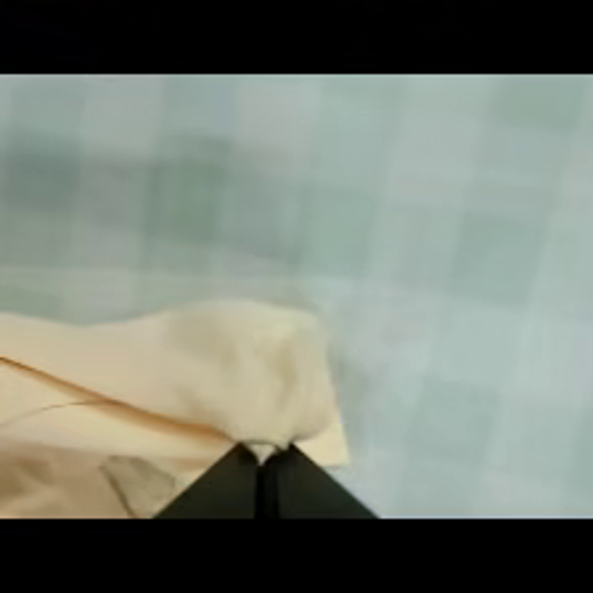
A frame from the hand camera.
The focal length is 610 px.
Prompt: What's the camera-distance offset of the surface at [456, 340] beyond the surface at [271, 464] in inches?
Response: ~5.5 inches

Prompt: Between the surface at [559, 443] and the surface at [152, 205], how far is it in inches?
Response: ~9.5 inches

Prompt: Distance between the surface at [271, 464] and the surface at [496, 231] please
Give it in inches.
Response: ~7.6 inches

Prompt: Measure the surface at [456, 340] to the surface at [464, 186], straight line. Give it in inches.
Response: ~3.0 inches

